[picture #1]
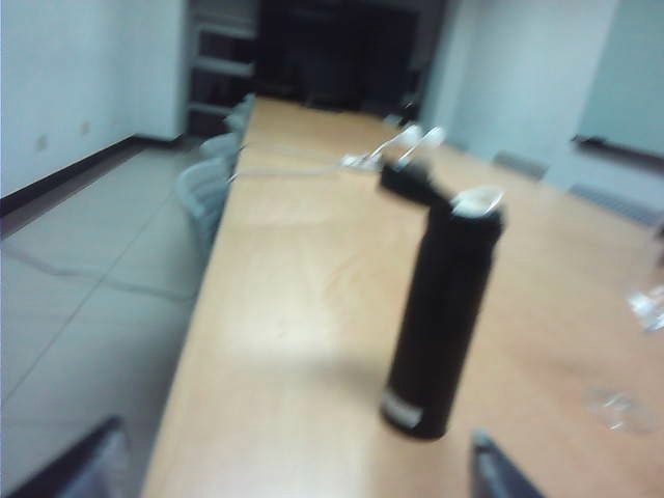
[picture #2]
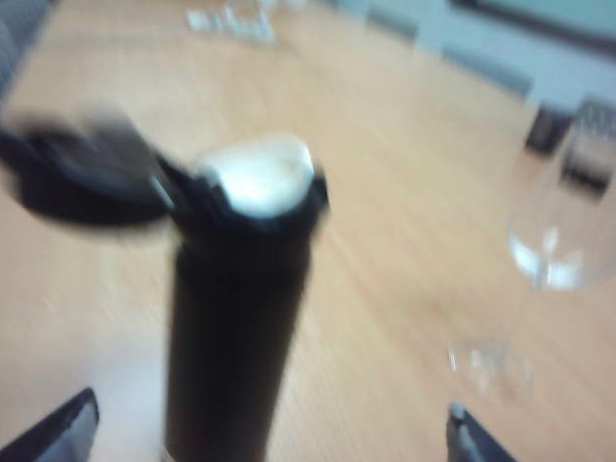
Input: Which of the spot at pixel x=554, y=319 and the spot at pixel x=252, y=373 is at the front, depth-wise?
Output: The spot at pixel x=252, y=373.
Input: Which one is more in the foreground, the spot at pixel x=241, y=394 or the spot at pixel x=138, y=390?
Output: The spot at pixel x=241, y=394.
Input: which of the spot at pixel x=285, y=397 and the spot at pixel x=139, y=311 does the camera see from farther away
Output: The spot at pixel x=139, y=311.
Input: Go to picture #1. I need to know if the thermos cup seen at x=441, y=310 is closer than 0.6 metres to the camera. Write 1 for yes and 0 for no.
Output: 1
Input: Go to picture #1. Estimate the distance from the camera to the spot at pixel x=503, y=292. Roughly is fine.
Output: 0.80 metres.
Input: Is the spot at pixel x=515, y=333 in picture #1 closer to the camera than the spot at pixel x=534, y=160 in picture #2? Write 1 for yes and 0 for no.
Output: 1
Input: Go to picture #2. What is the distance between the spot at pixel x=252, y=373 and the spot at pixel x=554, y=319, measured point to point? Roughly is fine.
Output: 0.41 metres.
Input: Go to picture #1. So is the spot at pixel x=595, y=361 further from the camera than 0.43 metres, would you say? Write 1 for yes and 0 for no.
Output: 1
